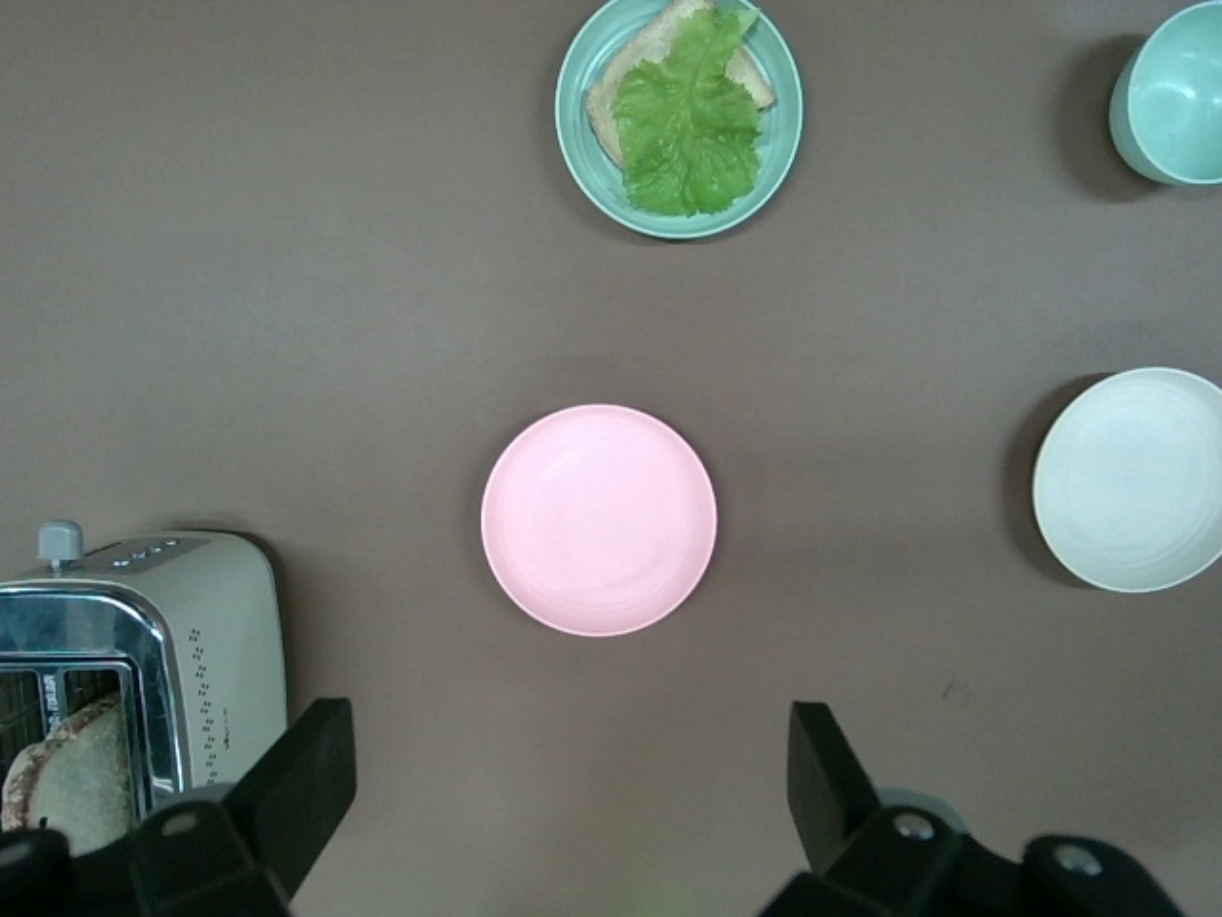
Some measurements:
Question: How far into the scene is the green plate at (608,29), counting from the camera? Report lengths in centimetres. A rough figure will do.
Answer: 58

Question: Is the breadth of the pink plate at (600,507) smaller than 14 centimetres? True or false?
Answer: false

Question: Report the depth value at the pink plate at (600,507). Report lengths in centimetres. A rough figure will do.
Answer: 65

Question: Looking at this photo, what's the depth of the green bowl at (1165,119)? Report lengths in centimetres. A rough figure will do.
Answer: 61

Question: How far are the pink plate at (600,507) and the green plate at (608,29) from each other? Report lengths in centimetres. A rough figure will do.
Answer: 39

